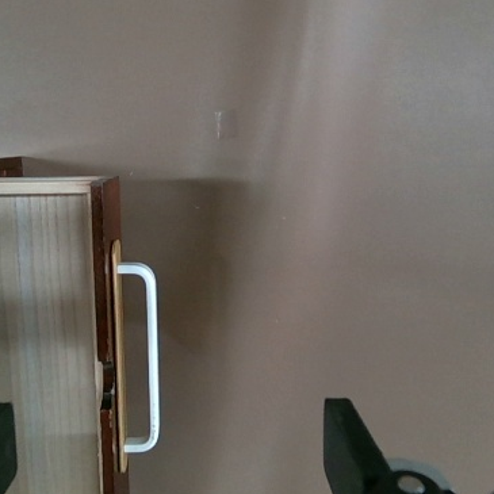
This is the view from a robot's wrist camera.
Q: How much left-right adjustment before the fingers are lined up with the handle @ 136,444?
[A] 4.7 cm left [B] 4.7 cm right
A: A
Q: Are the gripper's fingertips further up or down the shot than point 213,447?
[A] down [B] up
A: B
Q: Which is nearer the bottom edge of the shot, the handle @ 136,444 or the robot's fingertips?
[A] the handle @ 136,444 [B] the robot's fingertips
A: A
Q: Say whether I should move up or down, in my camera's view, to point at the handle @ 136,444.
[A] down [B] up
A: A
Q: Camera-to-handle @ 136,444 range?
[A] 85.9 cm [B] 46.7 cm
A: B
